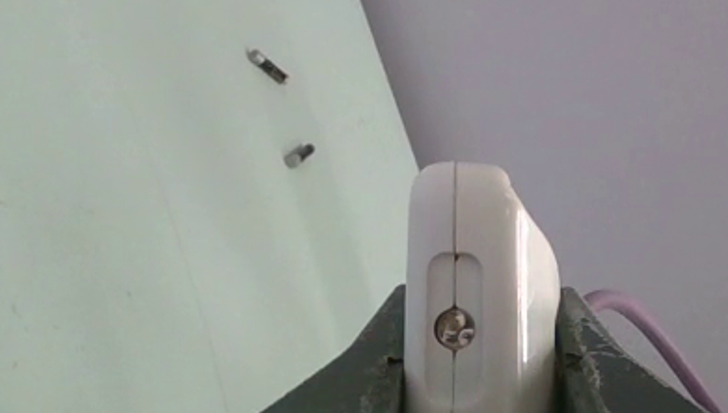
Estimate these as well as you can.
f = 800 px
point-to-point distance pixel (x=699, y=198)–pixel (x=99, y=246) (inches)	23.9
range to pixel (x=99, y=246) (inches)	18.9
pixel (x=401, y=147) depth (inches)	36.2
pixel (x=518, y=17) range from camera (inches)	36.8
pixel (x=300, y=93) depth from viewpoint (inches)	29.8
straight-line distance pixel (x=92, y=218) to pixel (x=382, y=276) (inches)	12.7
pixel (x=300, y=93) to pixel (x=401, y=147) straight line (inches)	7.6
